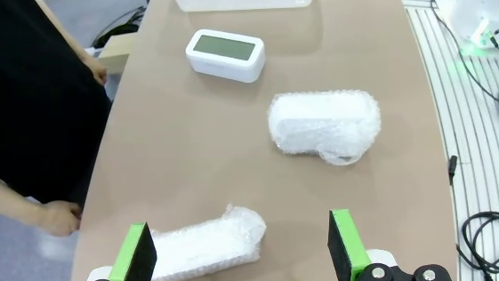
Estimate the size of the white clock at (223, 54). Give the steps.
Real size ≈ 14.3 cm
Edge pixels: (187, 48), (264, 62)
Apparent size = √((264 - 187)² + (62 - 48)²) = 78 px
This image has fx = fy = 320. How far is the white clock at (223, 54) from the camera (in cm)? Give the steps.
Depth = focal length · real size / apparent size = 320 · 14.3 / 78 = 58.7 cm
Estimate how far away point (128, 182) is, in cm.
51.6
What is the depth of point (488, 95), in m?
0.62
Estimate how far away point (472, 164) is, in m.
0.56
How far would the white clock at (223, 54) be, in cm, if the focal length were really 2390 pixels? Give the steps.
Depth = focal length · real size / apparent size = 2390 · 14.3 / 78 = 438.2 cm
